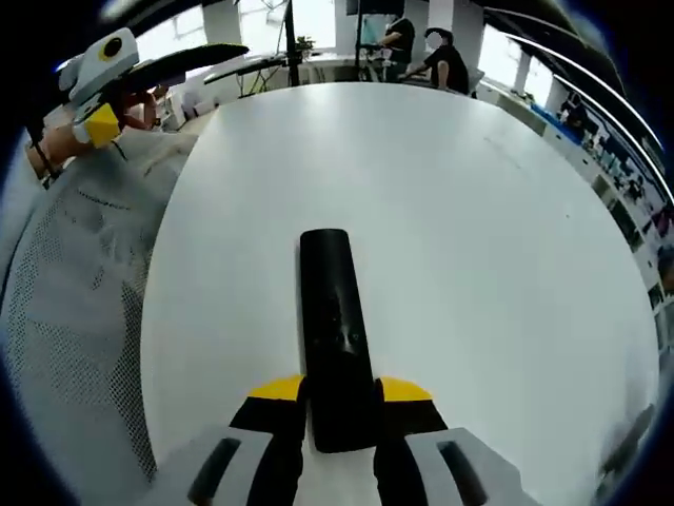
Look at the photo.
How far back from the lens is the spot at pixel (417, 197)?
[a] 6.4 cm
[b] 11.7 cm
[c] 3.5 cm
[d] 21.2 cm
[d]
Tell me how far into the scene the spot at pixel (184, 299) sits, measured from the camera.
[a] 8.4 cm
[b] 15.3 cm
[b]
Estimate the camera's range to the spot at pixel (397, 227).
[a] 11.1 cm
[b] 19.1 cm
[b]
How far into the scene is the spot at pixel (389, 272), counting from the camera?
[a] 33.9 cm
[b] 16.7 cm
[b]
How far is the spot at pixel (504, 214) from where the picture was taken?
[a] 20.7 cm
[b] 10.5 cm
[a]
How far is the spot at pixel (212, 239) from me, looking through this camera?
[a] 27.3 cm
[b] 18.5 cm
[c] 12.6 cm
[b]
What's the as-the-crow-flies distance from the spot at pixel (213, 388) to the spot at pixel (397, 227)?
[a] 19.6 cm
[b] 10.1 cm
[a]
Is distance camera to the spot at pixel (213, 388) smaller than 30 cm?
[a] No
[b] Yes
[b]
